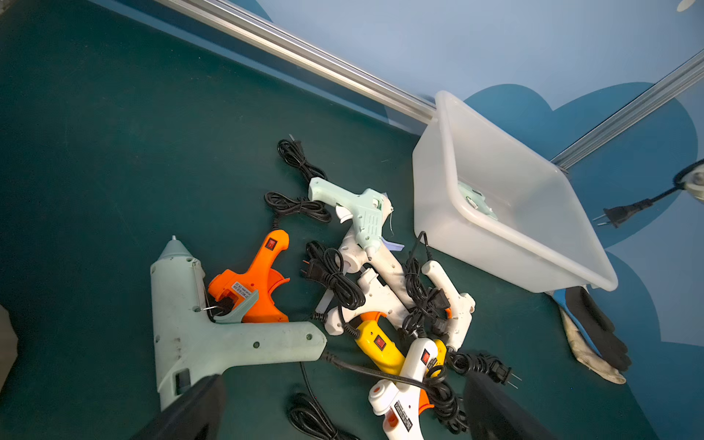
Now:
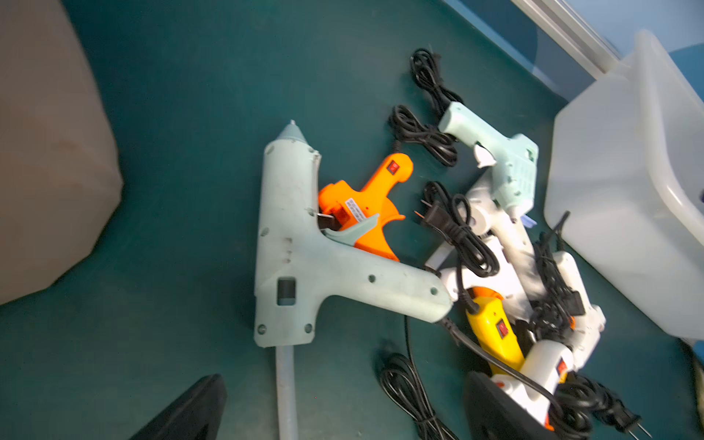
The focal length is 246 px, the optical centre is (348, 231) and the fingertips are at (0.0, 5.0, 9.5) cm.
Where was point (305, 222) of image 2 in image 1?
[191, 320]
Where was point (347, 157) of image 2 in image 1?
[234, 243]
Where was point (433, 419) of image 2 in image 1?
[336, 435]
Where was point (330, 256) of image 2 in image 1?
[218, 339]
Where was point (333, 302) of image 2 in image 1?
[235, 371]
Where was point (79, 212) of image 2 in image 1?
out of view
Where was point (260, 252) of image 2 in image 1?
[157, 355]
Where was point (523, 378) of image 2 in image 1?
[394, 377]
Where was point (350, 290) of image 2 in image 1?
[241, 359]
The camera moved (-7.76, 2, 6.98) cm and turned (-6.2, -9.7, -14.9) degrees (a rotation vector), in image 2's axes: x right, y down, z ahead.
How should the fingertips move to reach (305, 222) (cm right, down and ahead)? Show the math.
In image 1: (191, 320)
Lens distortion: small
Without the rotation = (191, 320) rotated by (6.2, 9.7, 14.9) degrees = (235, 252)
Shift in x = 235 - 305 = -70 px
Pixels from centre = 235 - 348 = -113 px
Depth = (focal length × move right - pixels from centre × move ahead) / shift = (246 × (-7.76) - (-113) × 6.98) / (-70) = (-1908.96 - (-788.74)) / (-70) = -1120.22 / (-70) = 16.0 cm
Right of the camera = (x - centre x) × depth / focal length = (305 - 348) × 16.0 / 246 = -2.8 cm
Down from the camera = (y - centre y) × depth / focal length = (222 - 231) × 16.0 / 246 = -0.6 cm
From the fingertips = (right, down, depth) - fingertips = (-2.8, -0.6, 16.0) - (0.0, 5.0, 9.5) = (-2.8, -5.6, 6.5) cm
Would the fingertips close on that exact spot? no
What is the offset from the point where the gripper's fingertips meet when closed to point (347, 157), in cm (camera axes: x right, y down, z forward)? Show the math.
In image 1: (234, 243)
Lens distortion: small
Without the rotation = (234, 243) rotated by (6.2, 9.7, 14.9) degrees = (284, 194)
Shift in x = 284 - 347 = -63 px
Pixels from centre = 284 - 348 = -64 px
Depth = (focal length × move right - pixels from centre × move ahead) / shift = (246 × (-7.76) - (-64) × 6.98) / (-63) = (-1908.96 - (-446.72)) / (-63) = -1462.24 / (-63) = 23.2 cm
Right of the camera ≈ -0.1 cm
Down from the camera ≈ -6.6 cm
From the fingertips = (right, down, depth) - fingertips = (-0.1, -6.6, 23.2) - (0.0, 5.0, 9.5) = (-0.1, -11.6, 13.7) cm
Would the fingertips close on that exact spot? no
